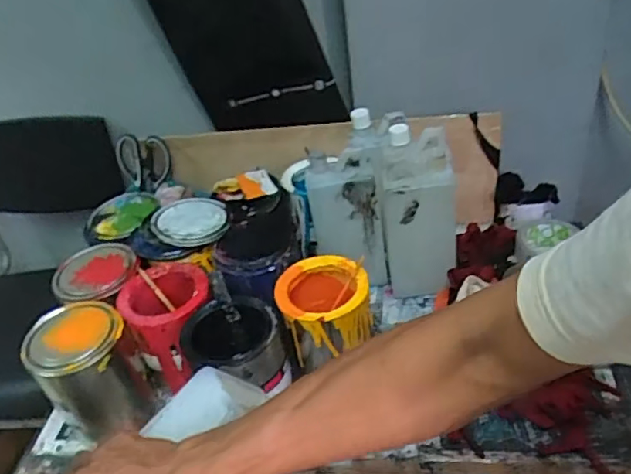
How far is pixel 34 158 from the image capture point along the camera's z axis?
1035 mm

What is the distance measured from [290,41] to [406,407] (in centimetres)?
65.2

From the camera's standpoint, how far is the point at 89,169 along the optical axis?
1.043 m

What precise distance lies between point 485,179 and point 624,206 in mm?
599

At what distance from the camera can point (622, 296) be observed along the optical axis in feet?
0.963

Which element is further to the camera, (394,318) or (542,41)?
(542,41)

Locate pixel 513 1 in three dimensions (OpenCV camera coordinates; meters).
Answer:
(0.373, -0.440, 1.069)

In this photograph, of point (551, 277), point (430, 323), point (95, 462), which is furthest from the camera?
point (95, 462)

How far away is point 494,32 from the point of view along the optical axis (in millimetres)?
1097

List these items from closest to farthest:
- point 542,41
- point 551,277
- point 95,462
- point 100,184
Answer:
1. point 551,277
2. point 95,462
3. point 100,184
4. point 542,41

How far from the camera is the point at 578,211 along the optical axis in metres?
0.881

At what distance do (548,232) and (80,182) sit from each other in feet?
2.683

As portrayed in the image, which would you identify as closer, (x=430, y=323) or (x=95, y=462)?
(x=430, y=323)

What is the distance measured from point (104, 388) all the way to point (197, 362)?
0.109 metres

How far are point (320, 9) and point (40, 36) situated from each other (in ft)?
1.888

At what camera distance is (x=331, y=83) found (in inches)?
35.53

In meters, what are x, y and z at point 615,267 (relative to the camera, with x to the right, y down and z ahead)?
(0.163, 0.017, 0.297)

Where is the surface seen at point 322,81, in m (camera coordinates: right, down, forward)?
(0.012, -0.242, 0.903)

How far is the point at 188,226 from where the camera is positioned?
741 millimetres

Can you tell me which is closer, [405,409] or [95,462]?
[405,409]

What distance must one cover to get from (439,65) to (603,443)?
75.3 centimetres

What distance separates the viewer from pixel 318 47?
90.1 centimetres

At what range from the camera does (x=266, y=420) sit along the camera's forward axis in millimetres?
408
